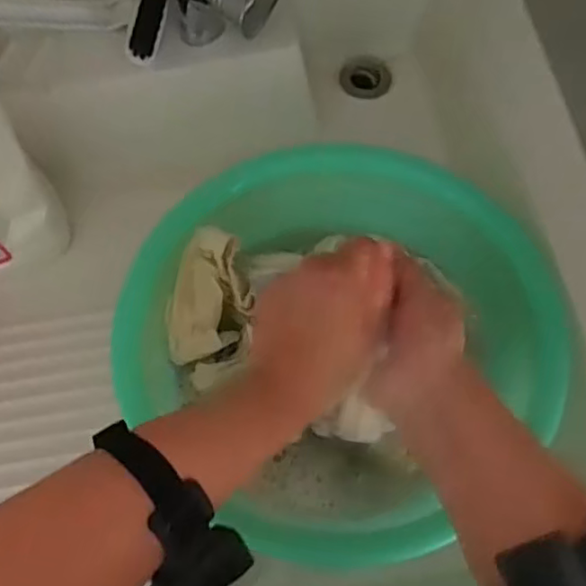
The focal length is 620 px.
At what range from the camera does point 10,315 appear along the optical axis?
60.6 cm

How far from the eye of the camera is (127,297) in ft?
1.672

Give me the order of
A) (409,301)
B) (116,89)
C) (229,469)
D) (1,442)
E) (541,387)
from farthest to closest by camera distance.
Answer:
1. (116,89)
2. (1,442)
3. (541,387)
4. (409,301)
5. (229,469)

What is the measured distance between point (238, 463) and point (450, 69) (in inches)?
19.26

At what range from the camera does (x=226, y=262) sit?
55.4 centimetres

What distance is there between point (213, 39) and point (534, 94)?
1.020 ft

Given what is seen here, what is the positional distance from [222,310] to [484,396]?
0.263 metres

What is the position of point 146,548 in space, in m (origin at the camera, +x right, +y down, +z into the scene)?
(-0.077, 0.134, 0.313)

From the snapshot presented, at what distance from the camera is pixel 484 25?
638 mm

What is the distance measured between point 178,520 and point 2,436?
0.300m

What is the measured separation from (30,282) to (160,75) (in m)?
0.246

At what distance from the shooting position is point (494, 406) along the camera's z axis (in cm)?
36.2

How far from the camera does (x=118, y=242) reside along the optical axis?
2.189 ft

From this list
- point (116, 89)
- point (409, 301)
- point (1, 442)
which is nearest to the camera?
point (409, 301)

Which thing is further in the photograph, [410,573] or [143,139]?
[143,139]

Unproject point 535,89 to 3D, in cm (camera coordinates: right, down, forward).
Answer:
(22.3, -18.6, 60.2)

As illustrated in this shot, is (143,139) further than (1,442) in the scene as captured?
Yes

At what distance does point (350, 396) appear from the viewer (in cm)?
43.3

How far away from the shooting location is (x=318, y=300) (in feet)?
1.306

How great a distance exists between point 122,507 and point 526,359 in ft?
1.108

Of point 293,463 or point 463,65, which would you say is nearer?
point 293,463

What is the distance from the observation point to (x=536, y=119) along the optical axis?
1.961 feet

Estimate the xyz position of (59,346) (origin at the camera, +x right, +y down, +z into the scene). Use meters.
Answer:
(-0.237, 0.055, 0.623)
